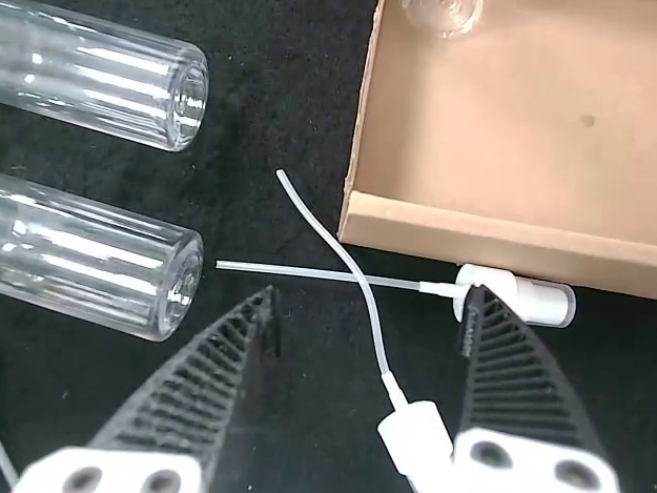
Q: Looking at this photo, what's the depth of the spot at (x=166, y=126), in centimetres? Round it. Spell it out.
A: Eighteen centimetres.
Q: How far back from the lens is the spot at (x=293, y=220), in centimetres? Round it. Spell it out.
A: Twenty centimetres.
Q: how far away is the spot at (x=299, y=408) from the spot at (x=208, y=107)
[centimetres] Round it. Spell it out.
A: Thirteen centimetres.
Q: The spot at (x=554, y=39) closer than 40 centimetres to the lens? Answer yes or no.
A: Yes.
